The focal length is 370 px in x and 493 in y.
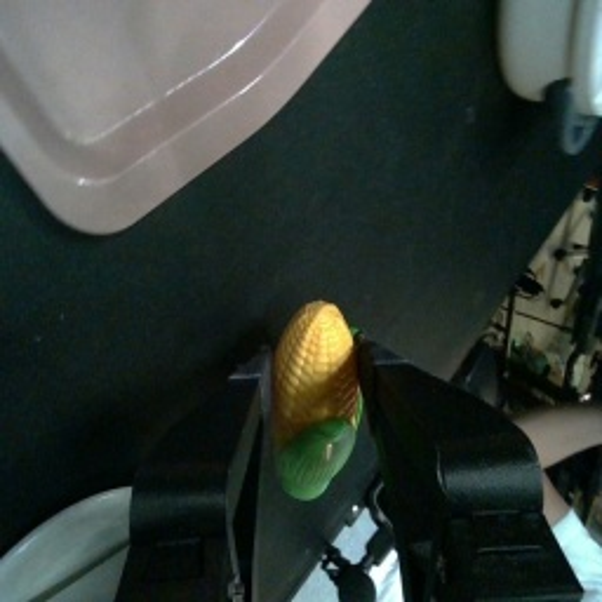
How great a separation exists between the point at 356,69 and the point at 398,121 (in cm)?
4.0

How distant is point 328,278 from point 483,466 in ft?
0.481

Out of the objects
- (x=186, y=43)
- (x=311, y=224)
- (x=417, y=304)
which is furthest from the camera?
(x=417, y=304)

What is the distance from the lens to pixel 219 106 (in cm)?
13.8

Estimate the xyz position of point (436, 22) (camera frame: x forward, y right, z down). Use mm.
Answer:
(200, 73, -116)

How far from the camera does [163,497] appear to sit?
0.071m

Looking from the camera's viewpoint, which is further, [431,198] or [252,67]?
[431,198]

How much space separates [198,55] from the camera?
0.132 m

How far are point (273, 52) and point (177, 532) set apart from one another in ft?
0.435

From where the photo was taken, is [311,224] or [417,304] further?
[417,304]

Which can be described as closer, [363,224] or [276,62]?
[276,62]

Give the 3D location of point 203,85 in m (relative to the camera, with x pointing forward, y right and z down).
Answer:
(0.135, -0.036, -0.060)

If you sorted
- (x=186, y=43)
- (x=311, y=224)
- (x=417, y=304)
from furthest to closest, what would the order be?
(x=417, y=304)
(x=311, y=224)
(x=186, y=43)

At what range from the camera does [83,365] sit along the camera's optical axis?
14.5 centimetres

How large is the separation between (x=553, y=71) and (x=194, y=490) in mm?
276

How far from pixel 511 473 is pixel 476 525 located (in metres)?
0.010

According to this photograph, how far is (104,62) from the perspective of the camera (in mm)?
116

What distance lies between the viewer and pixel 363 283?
0.759 ft

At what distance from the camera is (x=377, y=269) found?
0.236 m

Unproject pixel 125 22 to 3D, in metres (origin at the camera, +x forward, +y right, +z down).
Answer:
(0.117, -0.056, -0.068)

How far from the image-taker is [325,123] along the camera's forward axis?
18.0 centimetres

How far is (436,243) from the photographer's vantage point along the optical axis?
10.45 inches
